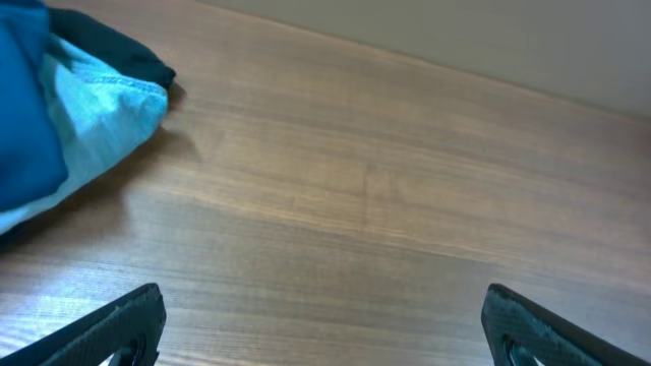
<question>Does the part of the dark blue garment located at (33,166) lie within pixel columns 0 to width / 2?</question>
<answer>Yes</answer>
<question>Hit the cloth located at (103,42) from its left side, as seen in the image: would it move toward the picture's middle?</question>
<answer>Yes</answer>
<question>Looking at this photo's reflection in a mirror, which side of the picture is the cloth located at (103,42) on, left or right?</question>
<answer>Right</answer>
